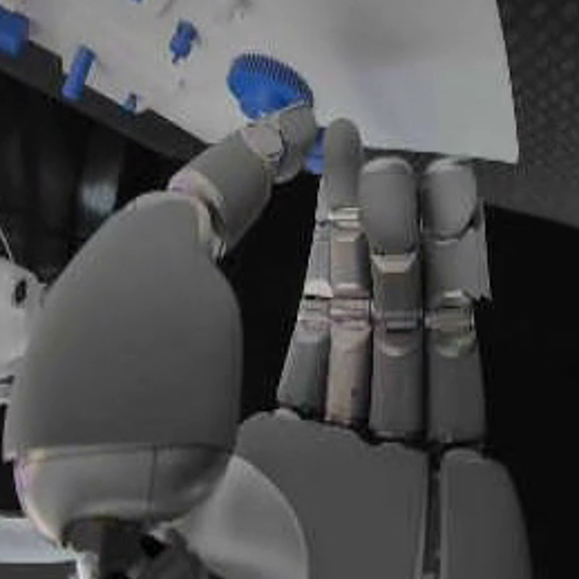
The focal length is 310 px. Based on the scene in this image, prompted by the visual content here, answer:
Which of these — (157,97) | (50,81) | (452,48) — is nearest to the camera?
(452,48)

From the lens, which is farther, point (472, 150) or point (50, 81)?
point (50, 81)

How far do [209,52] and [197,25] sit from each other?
0.083ft

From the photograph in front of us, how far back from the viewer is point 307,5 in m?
0.108

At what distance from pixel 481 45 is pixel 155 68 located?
23.2 centimetres

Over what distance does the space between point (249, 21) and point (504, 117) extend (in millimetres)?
136

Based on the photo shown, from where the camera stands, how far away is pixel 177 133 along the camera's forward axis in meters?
0.416

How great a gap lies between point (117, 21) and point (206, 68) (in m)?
0.072

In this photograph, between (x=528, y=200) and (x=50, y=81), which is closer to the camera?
(x=528, y=200)

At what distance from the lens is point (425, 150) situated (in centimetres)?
18.4

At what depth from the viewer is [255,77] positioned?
0.159 m

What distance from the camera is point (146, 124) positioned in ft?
1.408

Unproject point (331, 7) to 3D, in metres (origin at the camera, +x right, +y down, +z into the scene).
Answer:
(0.020, -0.095, 0.105)

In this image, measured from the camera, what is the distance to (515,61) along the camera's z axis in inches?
3.56

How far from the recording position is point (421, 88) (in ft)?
0.432

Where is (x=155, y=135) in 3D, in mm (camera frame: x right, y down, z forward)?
(-246, -224, 487)

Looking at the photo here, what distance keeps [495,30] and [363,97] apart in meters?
0.087

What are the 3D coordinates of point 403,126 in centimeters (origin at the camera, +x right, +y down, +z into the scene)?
(7.3, -8.0, 17.0)

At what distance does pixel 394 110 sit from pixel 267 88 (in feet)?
0.254

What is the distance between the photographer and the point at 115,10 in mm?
138

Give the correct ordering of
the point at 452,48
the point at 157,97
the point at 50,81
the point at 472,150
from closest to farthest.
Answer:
the point at 452,48 < the point at 472,150 < the point at 157,97 < the point at 50,81

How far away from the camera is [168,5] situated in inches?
5.14
